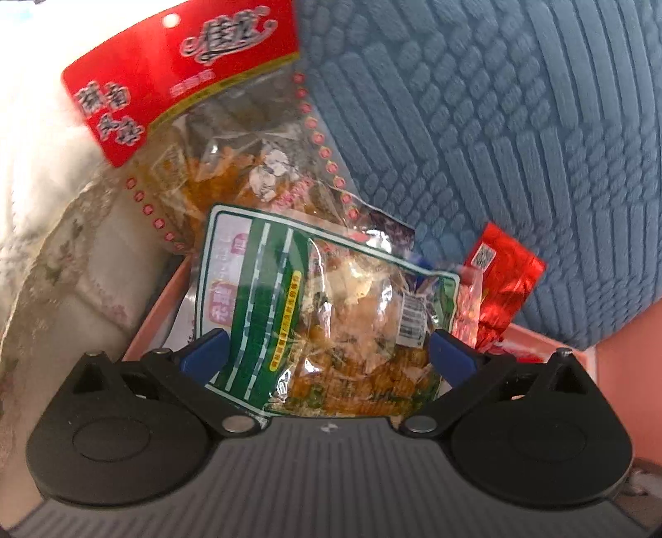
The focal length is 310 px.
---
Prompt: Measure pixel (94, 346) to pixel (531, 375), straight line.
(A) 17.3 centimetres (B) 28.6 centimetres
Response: A

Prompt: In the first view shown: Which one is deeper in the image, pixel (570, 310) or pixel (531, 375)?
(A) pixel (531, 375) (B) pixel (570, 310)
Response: B

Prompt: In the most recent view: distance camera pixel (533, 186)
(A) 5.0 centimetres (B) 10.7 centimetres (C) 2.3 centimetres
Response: B

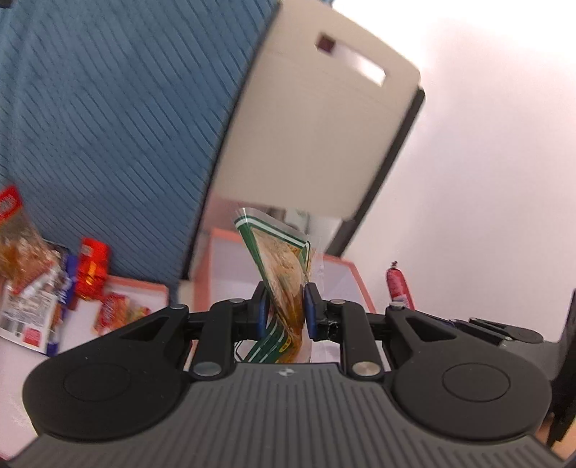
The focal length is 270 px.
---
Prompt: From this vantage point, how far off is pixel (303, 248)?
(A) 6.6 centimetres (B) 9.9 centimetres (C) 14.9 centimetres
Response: C

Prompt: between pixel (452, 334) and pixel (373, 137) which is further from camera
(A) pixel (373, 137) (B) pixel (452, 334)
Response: A

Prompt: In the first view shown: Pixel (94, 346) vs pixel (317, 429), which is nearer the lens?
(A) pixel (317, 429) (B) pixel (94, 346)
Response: A

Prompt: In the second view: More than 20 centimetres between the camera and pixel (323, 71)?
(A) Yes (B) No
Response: A

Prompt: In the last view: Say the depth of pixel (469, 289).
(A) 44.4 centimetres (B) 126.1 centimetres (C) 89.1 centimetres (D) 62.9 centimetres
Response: A

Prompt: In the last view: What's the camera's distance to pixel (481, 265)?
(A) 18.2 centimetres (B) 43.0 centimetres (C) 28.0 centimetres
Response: B

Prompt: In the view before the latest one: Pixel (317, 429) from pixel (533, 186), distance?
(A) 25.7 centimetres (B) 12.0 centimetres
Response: B

